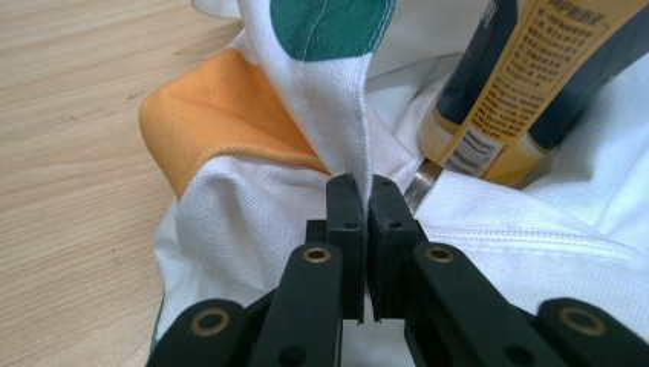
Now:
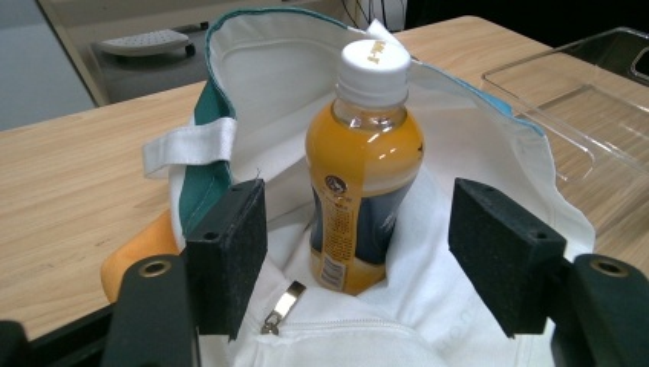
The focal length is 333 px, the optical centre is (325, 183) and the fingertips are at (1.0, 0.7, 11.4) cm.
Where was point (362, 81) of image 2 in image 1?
out of view
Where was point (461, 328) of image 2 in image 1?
out of view
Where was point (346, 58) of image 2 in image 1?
out of view
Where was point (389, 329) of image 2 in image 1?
[606, 253]
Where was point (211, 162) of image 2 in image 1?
out of view
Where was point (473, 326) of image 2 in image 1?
out of view
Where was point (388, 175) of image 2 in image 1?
out of view
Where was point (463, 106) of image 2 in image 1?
out of view
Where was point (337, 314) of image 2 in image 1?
[504, 218]
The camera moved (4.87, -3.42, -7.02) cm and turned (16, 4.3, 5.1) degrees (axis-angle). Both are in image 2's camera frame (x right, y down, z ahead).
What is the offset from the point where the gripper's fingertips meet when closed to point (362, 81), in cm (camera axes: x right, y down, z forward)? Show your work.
Match in image 1: out of view, so can't triangulate
Depth by eye ≈ 13.0 cm
Right of the camera = (x − centre x) × depth ÷ focal length = (362 − 325) × 13.0 ÷ 333 = 1.4 cm
Down from the camera = (y − centre y) × depth ÷ focal length = (81 − 183) × 13.0 ÷ 333 = -4.0 cm
From the fingertips = (right, down, depth) − fingertips = (1.4, -4.0, 13.0) − (1.0, 0.7, 11.4) = (0.4, -4.7, 1.6) cm
Between the fingers? no
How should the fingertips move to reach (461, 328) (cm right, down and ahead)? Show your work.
Match in image 1: out of view, so can't triangulate
Depth by eye ≈ 21.0 cm
Right of the camera = (x − centre x) × depth ÷ focal length = (461 − 325) × 21.0 ÷ 333 = 8.6 cm
Down from the camera = (y − centre y) × depth ÷ focal length = (328 − 183) × 21.0 ÷ 333 = 9.1 cm
From the fingertips = (right, down, depth) − fingertips = (8.6, 9.1, 21.0) − (1.0, 0.7, 11.4) = (7.6, 8.4, 9.6) cm
Between the fingers? no
